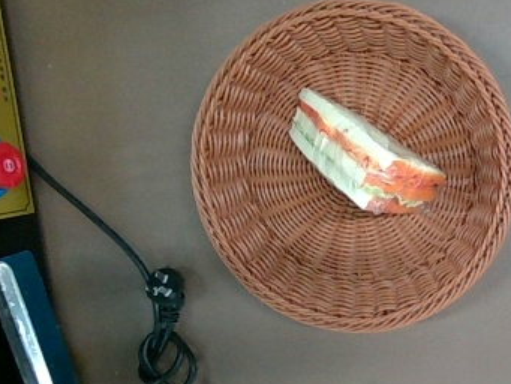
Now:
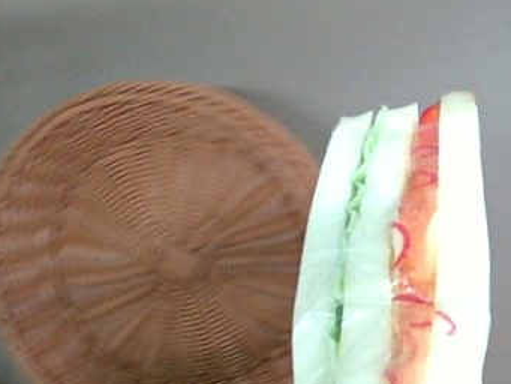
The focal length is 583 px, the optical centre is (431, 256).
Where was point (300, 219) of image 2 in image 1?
[470, 135]
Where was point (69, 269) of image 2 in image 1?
[258, 169]
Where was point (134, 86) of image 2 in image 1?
[345, 2]
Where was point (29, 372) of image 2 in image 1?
[225, 254]
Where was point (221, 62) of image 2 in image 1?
out of view
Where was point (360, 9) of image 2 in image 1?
out of view
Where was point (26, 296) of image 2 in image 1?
[224, 188]
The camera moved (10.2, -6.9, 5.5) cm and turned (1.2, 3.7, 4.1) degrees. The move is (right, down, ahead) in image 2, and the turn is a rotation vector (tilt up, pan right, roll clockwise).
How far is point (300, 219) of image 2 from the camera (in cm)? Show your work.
Match in image 1: (470, 135)
Lens distortion: small
Without the rotation = (470, 135) rotated by (-1.2, -3.7, -4.1) degrees = (424, 147)
Shift in x = 424 - 300 = 124 px
Pixels from centre = 424 - 431 = -7 px
Depth = (focal length * move right - pixels from centre * move ahead) / shift = (583 * 10.2 - (-7) * 5.5) / 124 = (5946.6 - (-38.5)) / 124 = 5985.1 / 124 = 48.3 cm
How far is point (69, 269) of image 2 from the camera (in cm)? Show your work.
Match in image 1: (258, 169)
Lens distortion: small
Without the rotation = (258, 169) rotated by (-1.2, -3.7, -4.1) degrees = (211, 194)
Shift in x = 211 - 69 = 142 px
Pixels from centre = 211 - 431 = -220 px
Depth = (focal length * move right - pixels from centre * move ahead) / shift = (583 * 10.2 - (-220) * 5.5) / 142 = (5946.6 - (-1210)) / 142 = 7156.6 / 142 = 50.4 cm
